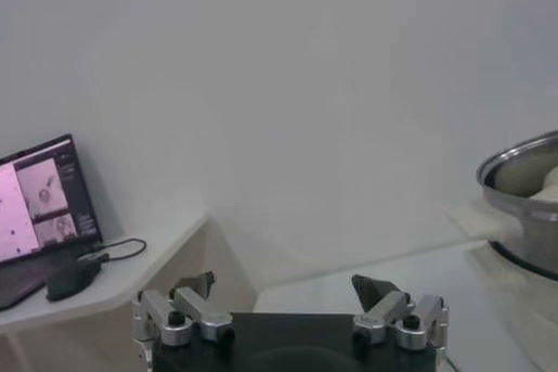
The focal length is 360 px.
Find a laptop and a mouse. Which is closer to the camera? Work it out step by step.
Laptop: at (24, 194), depth ≈ 79.9 cm
Mouse: at (75, 276), depth ≈ 53.0 cm
Compare the depths: 53.0 < 79.9
Closer to the camera: mouse
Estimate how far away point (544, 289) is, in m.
0.32
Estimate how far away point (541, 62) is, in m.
0.61
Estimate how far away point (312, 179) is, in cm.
72.4
